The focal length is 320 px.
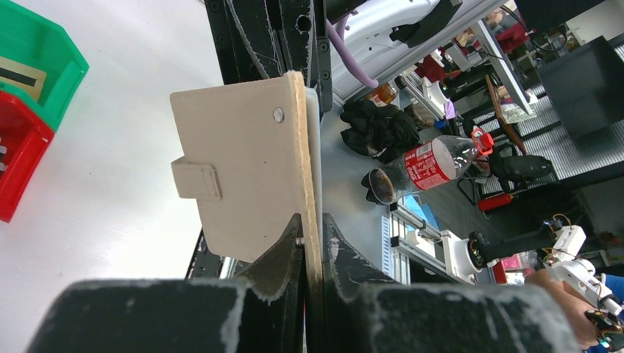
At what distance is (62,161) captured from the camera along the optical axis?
16.31 inches

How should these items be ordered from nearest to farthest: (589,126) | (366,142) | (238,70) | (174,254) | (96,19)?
(238,70), (174,254), (96,19), (366,142), (589,126)

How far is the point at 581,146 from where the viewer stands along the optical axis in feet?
11.635

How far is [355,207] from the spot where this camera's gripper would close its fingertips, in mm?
683

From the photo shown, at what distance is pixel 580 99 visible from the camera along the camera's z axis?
138.32 inches

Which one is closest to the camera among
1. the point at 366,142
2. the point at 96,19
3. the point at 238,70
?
the point at 238,70

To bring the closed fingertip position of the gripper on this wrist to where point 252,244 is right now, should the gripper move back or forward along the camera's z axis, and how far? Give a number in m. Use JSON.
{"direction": "forward", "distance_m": 0.019}

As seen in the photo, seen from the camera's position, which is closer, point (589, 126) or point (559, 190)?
point (589, 126)

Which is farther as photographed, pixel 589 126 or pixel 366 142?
pixel 589 126

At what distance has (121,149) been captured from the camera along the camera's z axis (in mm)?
472

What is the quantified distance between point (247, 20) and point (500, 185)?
15.311 feet

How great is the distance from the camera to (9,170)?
0.339 meters

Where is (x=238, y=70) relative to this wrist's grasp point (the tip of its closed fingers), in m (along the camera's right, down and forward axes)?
(-0.049, -0.087, 0.054)

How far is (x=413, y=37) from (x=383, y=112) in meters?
0.532

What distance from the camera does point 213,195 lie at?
0.169 meters

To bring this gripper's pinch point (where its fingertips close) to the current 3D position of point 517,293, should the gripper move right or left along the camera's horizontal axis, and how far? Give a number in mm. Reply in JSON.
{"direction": "right", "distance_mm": 23}

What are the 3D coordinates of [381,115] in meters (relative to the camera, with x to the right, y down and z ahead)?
(0.193, -0.185, 0.957)

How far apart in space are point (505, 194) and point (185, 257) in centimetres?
436.8

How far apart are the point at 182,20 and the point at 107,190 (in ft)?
1.329

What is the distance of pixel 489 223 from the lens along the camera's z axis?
423.3 centimetres

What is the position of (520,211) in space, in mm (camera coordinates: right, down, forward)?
(2644, 443, 4104)

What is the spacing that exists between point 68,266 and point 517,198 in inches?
184.27

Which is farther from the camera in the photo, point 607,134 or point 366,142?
point 607,134

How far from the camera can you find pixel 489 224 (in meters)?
4.216

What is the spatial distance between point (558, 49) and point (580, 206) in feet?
6.147

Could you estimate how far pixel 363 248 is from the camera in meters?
0.780

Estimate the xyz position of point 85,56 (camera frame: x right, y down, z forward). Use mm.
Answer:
(-358, -188, 487)
